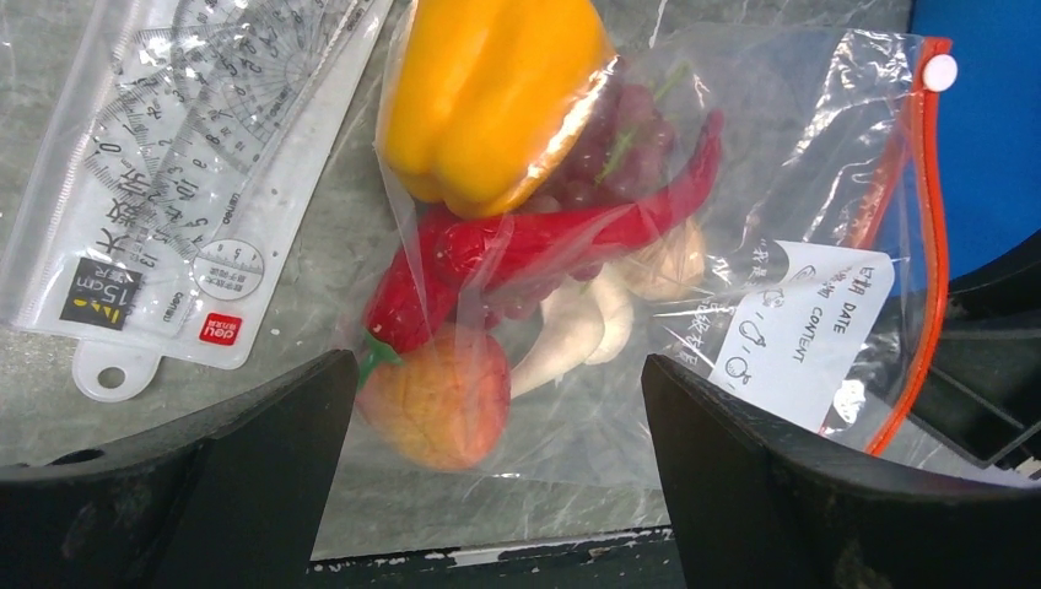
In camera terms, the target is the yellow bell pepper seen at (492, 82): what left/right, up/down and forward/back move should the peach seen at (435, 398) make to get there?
right by 24 mm / up by 104 mm / back by 41 mm
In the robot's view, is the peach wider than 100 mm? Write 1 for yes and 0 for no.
0
